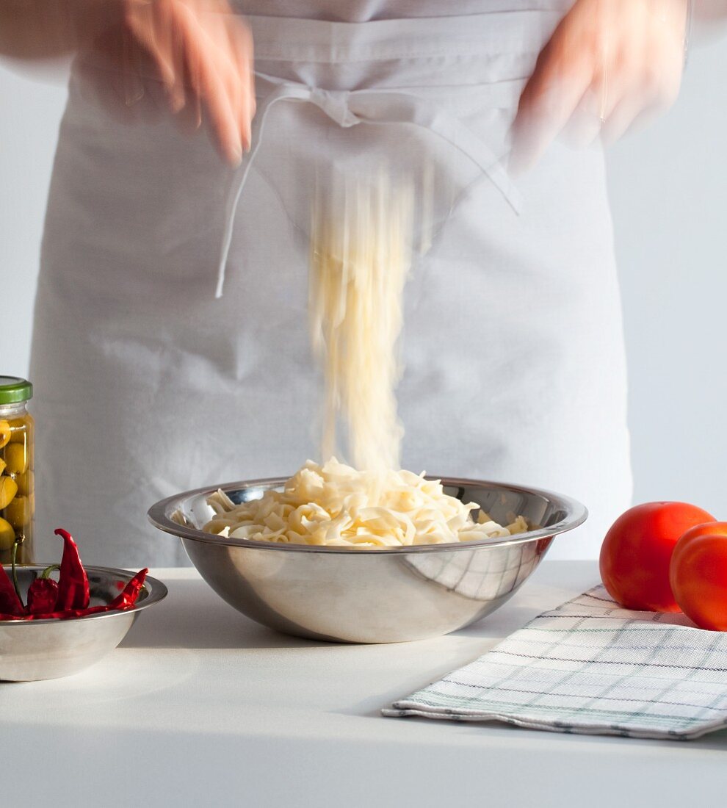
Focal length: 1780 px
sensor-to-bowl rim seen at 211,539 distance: 111 cm
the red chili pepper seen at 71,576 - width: 2 cm
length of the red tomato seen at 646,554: 8 cm
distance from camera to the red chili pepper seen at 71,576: 111 cm
